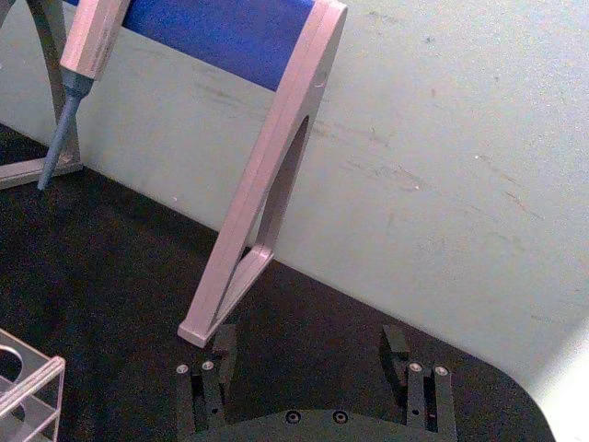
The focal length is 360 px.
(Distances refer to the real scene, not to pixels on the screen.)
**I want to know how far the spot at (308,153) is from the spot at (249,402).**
10.0 in

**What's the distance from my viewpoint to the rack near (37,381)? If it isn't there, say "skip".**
6.3 in

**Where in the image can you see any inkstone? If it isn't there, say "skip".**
skip

